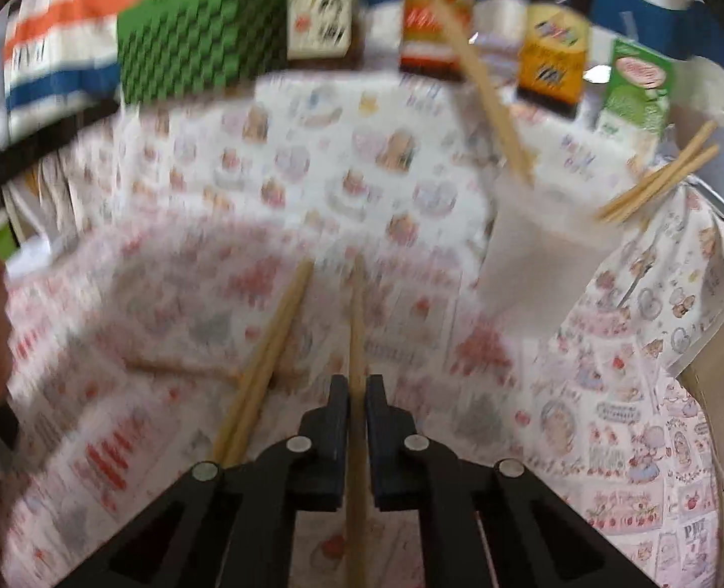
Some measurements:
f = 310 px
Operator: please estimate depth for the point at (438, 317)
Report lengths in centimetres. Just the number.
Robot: 21.0
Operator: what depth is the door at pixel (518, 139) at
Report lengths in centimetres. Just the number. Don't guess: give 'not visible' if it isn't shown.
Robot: not visible
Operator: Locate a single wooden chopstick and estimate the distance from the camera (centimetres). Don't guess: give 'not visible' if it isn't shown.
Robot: (356, 327), 16.9 centimeters
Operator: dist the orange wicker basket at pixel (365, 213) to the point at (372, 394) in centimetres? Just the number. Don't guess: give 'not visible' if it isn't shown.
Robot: not visible
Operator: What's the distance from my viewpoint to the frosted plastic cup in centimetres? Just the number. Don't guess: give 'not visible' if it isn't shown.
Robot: 16.4
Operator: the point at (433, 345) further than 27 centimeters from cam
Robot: No.
